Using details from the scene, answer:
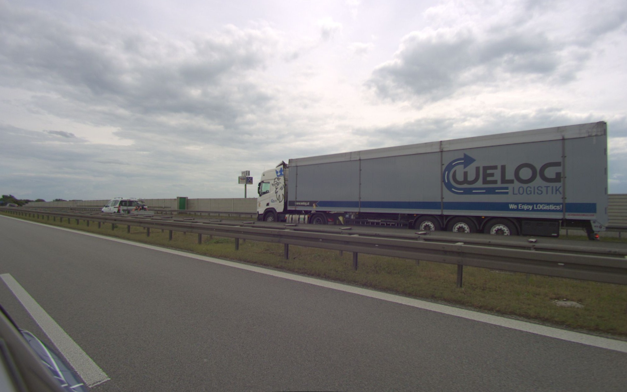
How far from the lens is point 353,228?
27.6 ft

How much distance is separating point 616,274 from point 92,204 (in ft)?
268

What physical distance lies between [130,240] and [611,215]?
15.7m

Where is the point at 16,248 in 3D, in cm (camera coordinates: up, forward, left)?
(-166, 1038, 931)

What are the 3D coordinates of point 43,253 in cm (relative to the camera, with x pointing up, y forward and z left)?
(-161, 930, 757)

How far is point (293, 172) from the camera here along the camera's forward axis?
18.5m

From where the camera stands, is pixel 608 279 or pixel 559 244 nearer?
pixel 608 279

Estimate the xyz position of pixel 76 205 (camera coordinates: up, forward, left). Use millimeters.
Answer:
(-2487, 76996, 54911)

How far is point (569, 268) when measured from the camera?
4.01 meters

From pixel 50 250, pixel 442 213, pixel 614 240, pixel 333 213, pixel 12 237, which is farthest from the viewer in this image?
pixel 333 213

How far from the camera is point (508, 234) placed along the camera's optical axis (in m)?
6.18

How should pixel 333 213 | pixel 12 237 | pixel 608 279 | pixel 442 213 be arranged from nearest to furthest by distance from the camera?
pixel 608 279 < pixel 442 213 < pixel 12 237 < pixel 333 213

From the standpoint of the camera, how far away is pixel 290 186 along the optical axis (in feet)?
60.2

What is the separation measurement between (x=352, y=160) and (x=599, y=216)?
911 centimetres

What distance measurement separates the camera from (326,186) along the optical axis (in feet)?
54.7

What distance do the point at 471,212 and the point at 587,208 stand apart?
3307 millimetres

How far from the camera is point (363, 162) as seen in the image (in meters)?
15.3

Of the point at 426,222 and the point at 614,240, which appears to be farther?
the point at 426,222

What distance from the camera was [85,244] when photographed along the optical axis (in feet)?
35.9

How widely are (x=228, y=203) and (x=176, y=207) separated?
1127 centimetres

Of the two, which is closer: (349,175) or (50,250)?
(50,250)

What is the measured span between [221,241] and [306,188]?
6732 mm

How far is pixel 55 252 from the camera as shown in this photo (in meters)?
9.45
